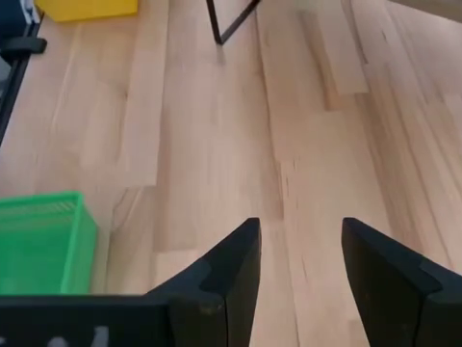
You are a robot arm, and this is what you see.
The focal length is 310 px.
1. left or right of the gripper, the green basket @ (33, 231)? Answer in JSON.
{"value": "left"}
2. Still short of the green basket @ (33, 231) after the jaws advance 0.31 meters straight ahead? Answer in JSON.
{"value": false}
